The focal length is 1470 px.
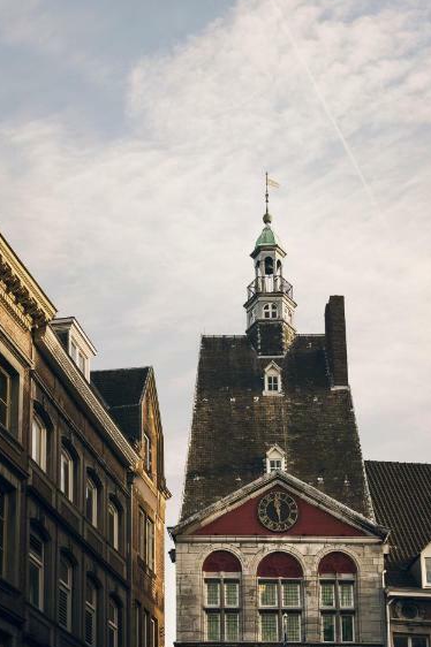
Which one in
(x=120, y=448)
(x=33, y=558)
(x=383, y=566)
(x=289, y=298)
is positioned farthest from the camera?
(x=289, y=298)

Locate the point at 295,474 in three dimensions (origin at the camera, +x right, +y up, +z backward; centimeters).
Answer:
(383, -724, -7073)

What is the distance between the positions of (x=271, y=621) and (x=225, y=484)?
23.6 ft

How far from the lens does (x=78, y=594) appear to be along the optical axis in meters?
41.6

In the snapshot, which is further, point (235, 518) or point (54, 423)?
point (235, 518)

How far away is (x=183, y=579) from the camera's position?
6714 centimetres

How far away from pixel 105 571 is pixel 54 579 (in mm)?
6979

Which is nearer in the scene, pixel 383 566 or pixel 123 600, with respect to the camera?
pixel 123 600

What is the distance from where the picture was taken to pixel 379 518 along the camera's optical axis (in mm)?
71309

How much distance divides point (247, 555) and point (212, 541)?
1.69 meters

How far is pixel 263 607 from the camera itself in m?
66.6

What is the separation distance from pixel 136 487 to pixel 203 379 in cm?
2497

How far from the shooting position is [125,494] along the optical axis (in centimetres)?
4948

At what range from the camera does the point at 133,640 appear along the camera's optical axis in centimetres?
4927

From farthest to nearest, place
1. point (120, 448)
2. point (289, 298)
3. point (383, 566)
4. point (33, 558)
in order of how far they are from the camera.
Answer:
point (289, 298), point (383, 566), point (120, 448), point (33, 558)

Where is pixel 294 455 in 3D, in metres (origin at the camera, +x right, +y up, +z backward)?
(3.83, -6.40, -71.75)

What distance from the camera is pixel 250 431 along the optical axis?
7315cm

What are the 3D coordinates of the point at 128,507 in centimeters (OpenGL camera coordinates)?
(-290, -613, -4962)

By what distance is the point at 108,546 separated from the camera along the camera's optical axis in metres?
46.4

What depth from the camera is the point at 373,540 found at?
67410 mm

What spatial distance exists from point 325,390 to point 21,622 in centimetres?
4155

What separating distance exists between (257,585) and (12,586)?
3419cm
